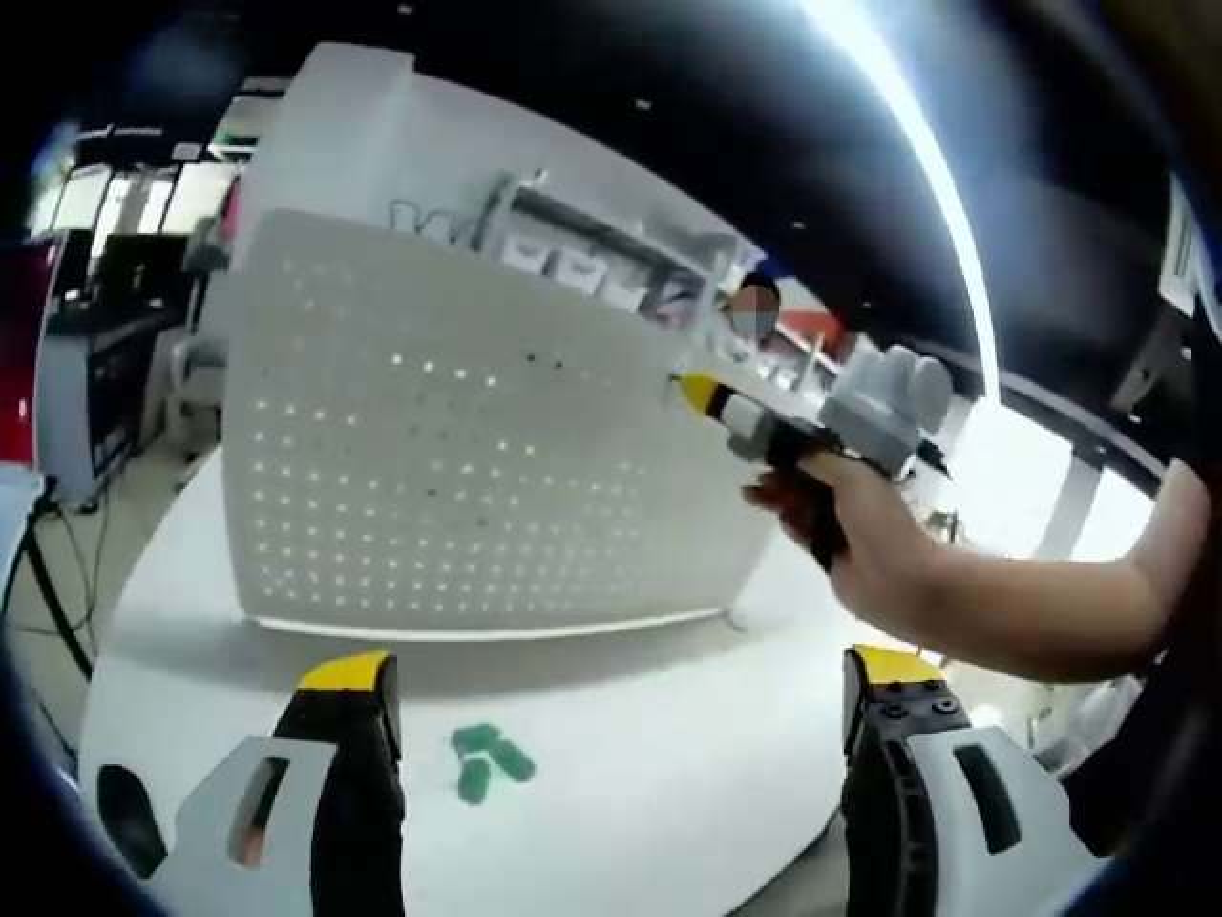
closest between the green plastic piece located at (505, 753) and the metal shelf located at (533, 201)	green plastic piece
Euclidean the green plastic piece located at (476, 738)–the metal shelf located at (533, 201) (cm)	249.4
